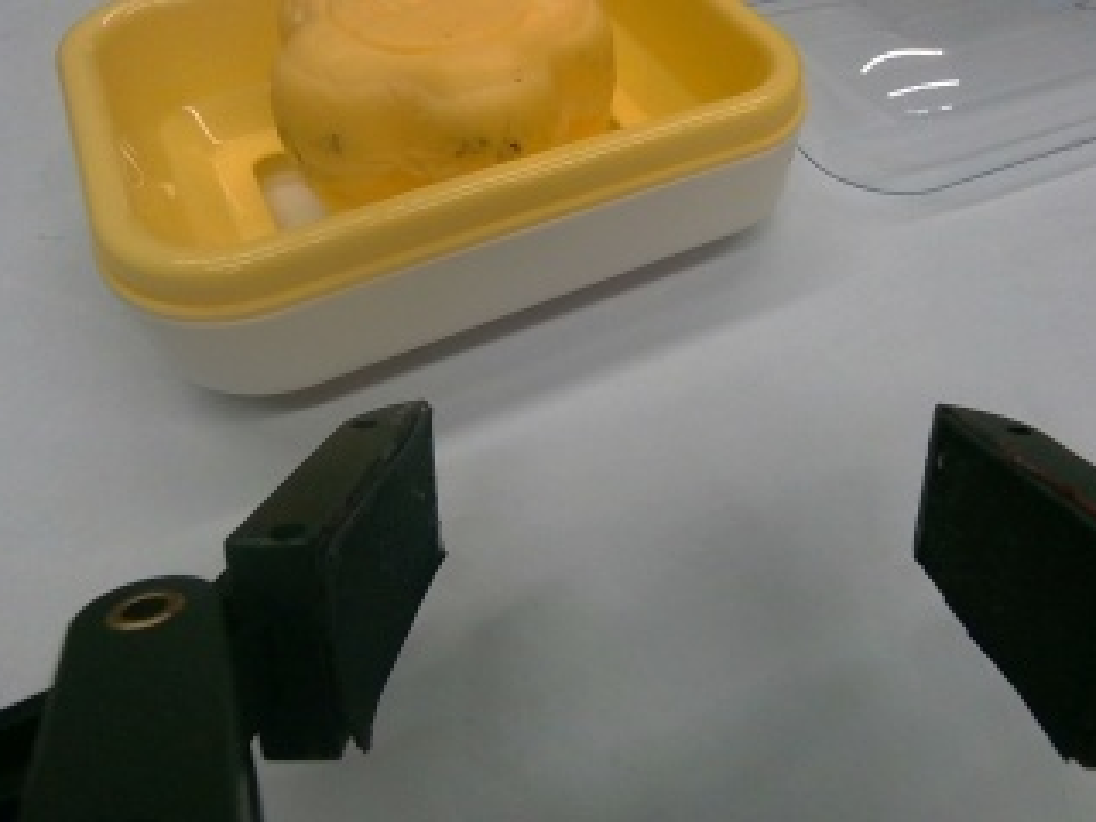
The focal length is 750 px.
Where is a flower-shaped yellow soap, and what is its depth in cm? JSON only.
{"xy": [426, 87], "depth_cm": 12.1}
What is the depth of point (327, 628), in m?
0.066
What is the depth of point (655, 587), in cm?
11.8
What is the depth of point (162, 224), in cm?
12.6
